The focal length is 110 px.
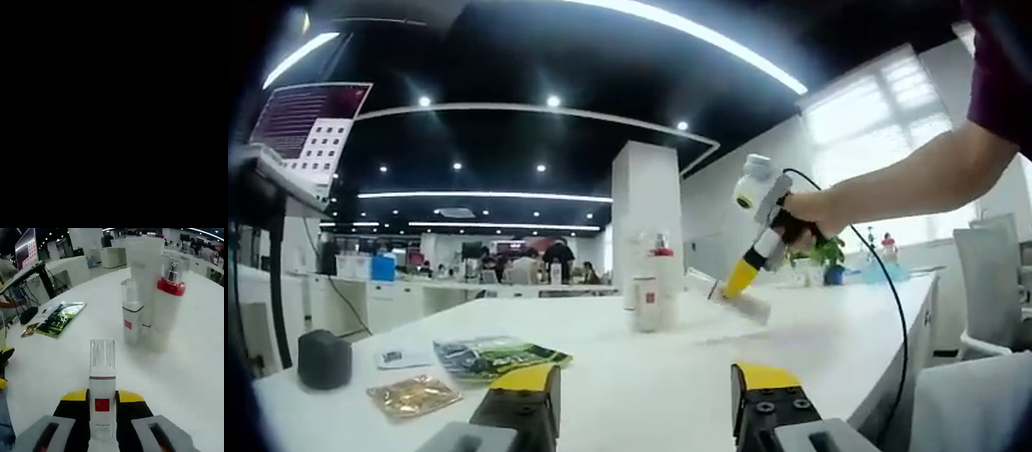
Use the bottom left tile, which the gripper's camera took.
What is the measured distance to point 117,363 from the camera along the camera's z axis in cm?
20.8

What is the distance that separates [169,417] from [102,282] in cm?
55.0

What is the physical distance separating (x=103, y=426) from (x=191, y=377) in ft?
0.56

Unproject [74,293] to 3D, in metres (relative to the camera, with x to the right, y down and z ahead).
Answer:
(-0.157, -0.203, 0.443)

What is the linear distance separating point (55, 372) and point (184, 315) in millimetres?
357

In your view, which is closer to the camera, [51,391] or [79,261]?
[51,391]

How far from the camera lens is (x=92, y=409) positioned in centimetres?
10.4

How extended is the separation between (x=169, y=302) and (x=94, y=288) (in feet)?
1.27

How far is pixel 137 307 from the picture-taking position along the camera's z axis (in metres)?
0.17

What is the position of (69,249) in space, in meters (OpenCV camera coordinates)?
(-1.588, -3.622, 3.192)

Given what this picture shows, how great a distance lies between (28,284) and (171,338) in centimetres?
186.5

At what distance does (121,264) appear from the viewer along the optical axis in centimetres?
294.0

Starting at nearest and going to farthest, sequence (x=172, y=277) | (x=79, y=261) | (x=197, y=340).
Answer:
(x=172, y=277) < (x=197, y=340) < (x=79, y=261)

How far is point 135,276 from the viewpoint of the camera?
155 millimetres

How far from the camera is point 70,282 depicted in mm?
1657

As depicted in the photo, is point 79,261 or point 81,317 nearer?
point 81,317

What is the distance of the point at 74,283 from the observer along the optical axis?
5.669ft

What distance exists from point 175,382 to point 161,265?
7.17 inches

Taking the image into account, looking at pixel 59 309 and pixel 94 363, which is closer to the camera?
pixel 94 363

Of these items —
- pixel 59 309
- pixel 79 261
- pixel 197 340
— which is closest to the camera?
pixel 197 340

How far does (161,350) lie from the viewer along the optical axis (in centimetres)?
21.2

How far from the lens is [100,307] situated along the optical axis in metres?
0.34

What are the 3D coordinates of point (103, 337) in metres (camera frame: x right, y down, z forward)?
(-0.019, -0.006, 0.255)
